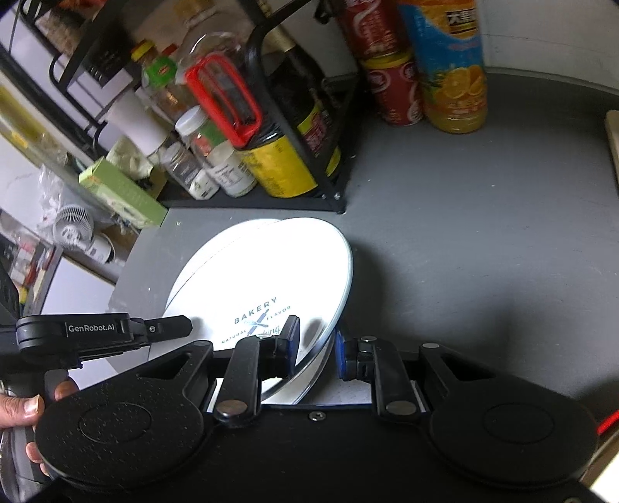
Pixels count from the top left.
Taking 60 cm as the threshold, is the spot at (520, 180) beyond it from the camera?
No
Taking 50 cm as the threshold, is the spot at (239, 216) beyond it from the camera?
No
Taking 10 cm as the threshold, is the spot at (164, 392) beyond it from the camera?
No
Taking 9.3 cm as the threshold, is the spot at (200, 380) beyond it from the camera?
No
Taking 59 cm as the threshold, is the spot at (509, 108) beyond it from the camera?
No
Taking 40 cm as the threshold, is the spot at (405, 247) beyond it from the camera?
No
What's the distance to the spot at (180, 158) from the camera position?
35.3 cm
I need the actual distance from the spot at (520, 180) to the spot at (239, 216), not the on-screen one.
34.9 cm
